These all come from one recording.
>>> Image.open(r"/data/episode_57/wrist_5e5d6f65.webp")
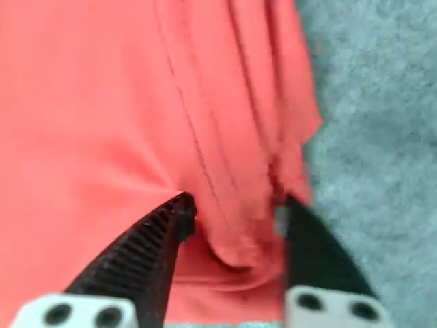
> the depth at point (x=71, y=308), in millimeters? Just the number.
73
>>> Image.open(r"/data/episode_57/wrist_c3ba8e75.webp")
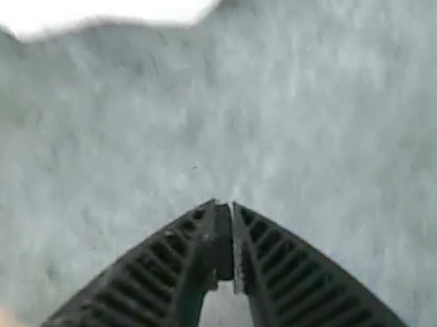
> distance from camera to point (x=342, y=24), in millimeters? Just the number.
216
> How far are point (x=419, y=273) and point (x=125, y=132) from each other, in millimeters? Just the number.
140
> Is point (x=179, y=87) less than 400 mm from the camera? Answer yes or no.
yes
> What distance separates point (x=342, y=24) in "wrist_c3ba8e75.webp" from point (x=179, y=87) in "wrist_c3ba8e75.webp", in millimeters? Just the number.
68
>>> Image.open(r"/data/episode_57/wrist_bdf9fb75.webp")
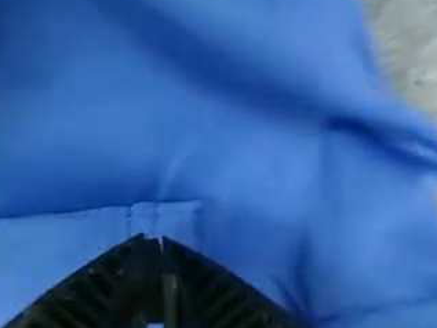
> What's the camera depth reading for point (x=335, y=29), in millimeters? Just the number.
135
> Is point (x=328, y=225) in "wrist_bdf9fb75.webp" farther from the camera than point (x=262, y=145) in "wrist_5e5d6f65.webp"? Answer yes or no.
yes
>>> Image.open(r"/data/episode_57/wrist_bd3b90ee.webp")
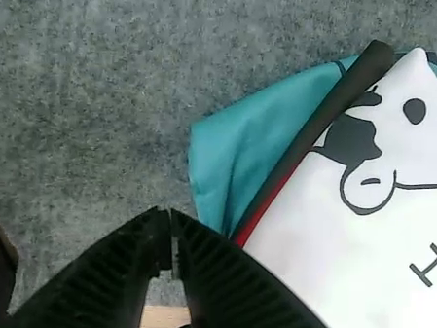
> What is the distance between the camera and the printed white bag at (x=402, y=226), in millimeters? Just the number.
191
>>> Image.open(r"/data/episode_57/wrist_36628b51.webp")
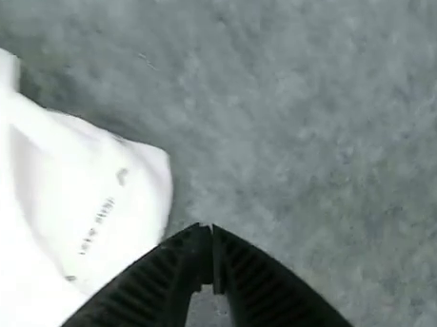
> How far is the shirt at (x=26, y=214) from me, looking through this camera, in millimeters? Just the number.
172
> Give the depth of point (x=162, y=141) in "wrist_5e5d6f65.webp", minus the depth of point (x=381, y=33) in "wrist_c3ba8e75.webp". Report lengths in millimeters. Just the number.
-92
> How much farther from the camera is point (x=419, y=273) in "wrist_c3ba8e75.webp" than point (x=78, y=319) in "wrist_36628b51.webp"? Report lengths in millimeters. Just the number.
154
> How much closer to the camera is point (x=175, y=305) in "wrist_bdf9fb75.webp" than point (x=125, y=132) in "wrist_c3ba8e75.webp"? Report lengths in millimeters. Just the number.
104
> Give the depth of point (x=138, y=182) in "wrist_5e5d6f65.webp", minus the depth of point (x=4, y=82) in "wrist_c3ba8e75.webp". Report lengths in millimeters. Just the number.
-80
